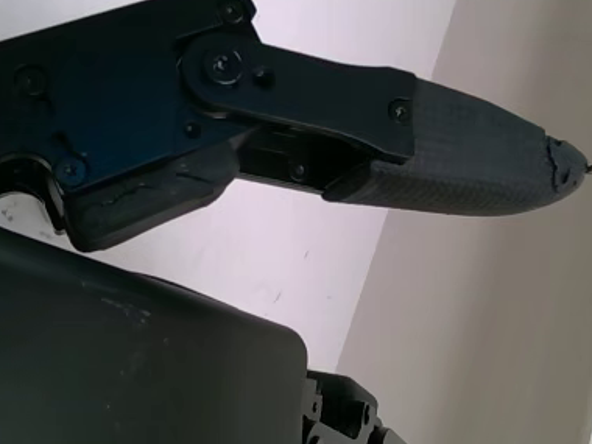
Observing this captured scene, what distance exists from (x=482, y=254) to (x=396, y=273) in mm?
167

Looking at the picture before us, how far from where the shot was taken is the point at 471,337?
945 millimetres

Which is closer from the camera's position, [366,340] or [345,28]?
[345,28]

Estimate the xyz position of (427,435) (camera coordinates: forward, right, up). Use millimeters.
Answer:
(939, 193, -314)

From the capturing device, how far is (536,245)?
945mm

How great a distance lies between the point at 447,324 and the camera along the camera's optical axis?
0.944m

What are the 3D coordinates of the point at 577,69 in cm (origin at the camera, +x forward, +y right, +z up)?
(97.3, 44.4, 24.2)

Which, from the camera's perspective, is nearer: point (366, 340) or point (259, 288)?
point (259, 288)

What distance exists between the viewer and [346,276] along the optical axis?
0.662m

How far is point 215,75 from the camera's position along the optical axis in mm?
86

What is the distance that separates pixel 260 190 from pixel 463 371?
2.050 ft

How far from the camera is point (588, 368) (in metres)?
0.907

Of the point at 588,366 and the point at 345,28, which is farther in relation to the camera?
the point at 588,366

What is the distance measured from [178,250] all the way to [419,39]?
46.2cm

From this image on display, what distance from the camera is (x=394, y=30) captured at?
61.8 centimetres

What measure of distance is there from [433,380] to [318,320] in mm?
397

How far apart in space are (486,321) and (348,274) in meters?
0.373

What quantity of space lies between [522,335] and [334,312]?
0.412 meters

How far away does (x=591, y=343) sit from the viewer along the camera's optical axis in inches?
35.94

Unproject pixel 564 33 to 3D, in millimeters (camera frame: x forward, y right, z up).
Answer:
(983, 432, 304)

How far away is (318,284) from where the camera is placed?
58.9 centimetres
